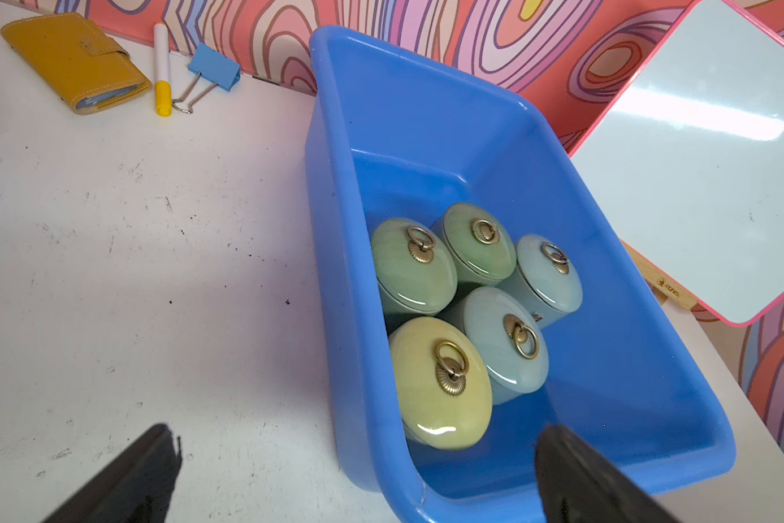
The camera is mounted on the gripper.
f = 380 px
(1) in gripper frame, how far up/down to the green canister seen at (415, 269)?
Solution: You'd move 63 millimeters down.
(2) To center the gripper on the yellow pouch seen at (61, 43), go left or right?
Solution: That's left.
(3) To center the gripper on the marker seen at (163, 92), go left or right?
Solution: That's left.
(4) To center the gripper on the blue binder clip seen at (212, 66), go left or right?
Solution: That's left.
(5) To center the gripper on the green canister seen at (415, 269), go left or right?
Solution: That's right.
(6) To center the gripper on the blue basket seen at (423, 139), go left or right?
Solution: That's right.
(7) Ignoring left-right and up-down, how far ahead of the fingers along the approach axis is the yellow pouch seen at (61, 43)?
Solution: I'd say 328 millimeters.
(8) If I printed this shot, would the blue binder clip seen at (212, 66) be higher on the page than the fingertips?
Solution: Yes.
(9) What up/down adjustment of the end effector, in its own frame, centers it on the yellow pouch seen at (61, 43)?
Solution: It's 76 millimeters up.
